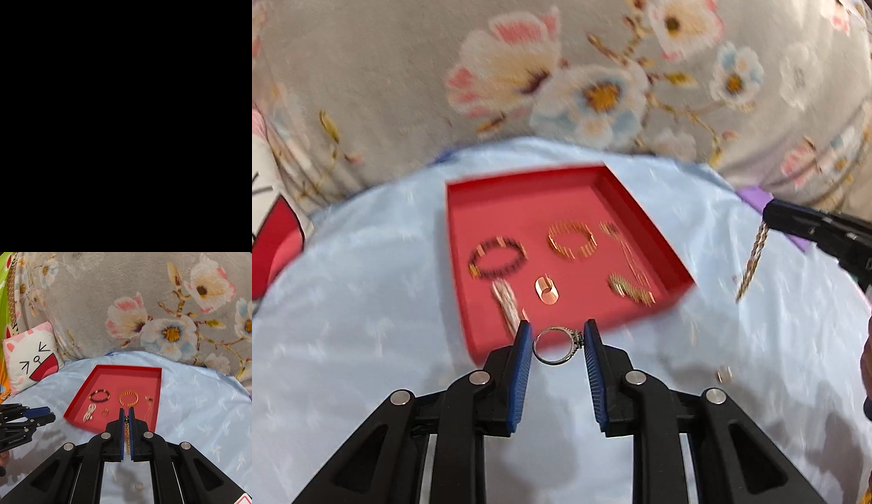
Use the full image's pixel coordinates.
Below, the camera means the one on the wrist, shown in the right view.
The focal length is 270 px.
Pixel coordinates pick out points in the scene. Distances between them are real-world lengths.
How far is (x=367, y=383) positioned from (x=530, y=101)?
44.9cm

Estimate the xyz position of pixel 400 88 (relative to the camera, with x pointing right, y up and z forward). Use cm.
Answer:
(-24.3, 25.0, 29.3)

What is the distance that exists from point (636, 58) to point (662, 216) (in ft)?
0.914

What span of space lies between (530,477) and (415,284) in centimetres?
24.5

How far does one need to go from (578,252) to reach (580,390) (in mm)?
172

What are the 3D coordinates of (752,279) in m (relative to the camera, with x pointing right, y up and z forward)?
(0.309, -0.042, 0.350)

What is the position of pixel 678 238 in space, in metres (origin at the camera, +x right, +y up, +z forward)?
(0.182, 0.022, 0.390)

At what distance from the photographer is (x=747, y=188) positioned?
59.2 cm

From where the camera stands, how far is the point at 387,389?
18.7 cm

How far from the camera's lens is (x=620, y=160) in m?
0.479

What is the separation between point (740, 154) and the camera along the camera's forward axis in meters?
0.518

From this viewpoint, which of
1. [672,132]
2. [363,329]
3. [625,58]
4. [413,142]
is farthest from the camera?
[672,132]

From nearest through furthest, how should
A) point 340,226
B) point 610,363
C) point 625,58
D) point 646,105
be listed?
point 610,363 < point 340,226 < point 625,58 < point 646,105

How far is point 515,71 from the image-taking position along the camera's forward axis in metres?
0.337

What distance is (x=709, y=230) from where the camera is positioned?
1.381ft

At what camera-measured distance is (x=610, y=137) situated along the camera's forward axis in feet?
1.588

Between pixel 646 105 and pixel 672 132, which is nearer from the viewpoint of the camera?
pixel 646 105

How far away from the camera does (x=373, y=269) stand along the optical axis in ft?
0.946

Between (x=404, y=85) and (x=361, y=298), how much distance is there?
31.2 centimetres

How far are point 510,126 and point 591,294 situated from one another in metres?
0.314

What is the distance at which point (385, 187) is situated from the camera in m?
0.391

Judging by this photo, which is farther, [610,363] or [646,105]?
[646,105]

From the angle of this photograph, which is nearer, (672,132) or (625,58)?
(625,58)
